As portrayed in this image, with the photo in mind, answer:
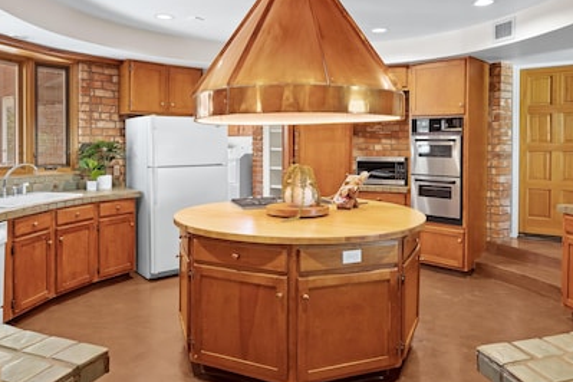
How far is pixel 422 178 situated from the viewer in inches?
187

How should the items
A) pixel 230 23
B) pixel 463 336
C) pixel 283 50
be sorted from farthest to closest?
pixel 230 23 > pixel 463 336 > pixel 283 50

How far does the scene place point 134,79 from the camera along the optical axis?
4730mm

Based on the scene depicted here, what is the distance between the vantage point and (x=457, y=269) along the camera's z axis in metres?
4.53

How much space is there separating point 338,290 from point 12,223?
249 cm

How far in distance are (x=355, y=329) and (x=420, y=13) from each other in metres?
2.77

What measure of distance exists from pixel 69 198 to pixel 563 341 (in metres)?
3.78

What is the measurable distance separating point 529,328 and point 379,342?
155 centimetres

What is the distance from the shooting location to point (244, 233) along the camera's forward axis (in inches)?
89.0

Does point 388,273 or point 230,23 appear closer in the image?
point 388,273

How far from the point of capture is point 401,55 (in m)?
4.75

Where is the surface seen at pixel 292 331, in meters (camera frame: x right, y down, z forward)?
(0.03, 0.69, 2.28)

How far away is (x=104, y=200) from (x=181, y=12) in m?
1.87

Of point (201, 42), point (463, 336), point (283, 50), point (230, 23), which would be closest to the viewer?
point (283, 50)

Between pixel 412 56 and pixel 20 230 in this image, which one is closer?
pixel 20 230

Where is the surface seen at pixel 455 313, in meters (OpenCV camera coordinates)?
(1.34, 0.96, 3.55)

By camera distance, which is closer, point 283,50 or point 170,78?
point 283,50

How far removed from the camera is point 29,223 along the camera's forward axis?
349 centimetres

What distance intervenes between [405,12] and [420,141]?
1.51 m

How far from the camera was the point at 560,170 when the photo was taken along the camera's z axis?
4.91 metres

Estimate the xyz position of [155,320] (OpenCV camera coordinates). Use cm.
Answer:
(-98, 97, 347)

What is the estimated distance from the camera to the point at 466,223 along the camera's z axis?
4.45 m

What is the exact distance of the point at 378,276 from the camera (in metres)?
2.35
